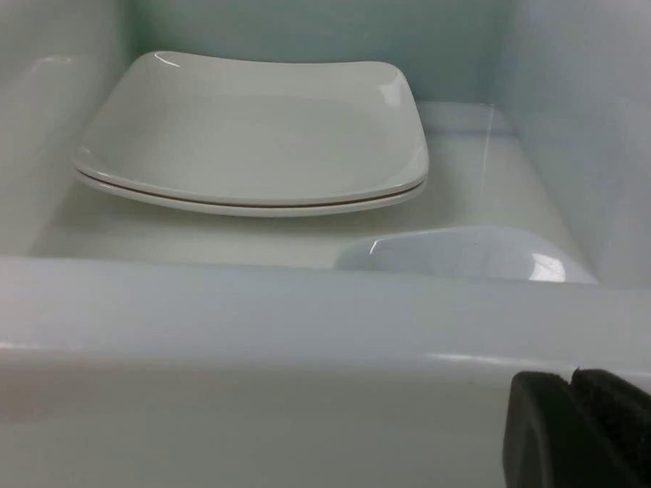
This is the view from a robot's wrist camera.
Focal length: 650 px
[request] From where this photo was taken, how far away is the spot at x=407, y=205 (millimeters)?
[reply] about 450 mm
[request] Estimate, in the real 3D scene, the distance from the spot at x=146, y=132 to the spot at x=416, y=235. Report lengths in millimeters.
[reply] about 248 mm
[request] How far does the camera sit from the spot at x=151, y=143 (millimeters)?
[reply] about 473 mm
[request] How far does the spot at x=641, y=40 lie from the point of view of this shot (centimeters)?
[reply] about 36.5 cm
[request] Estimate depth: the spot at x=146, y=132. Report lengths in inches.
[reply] about 19.1 in
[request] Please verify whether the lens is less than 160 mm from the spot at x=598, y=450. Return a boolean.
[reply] true
